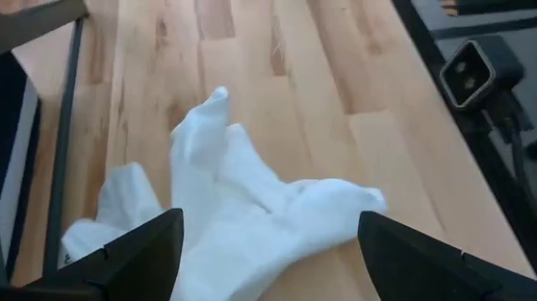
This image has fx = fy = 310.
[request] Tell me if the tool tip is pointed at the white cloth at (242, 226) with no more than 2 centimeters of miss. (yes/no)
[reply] No.
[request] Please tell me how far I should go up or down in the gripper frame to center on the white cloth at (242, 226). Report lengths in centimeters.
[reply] 5.2 centimeters down.
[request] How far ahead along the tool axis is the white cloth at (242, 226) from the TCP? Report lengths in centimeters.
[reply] 9.5 centimeters.
